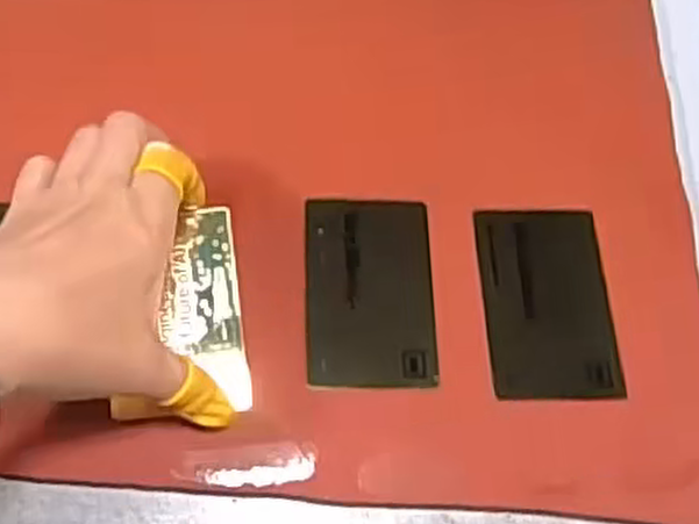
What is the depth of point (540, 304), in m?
0.375
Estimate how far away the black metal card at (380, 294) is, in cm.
37.5
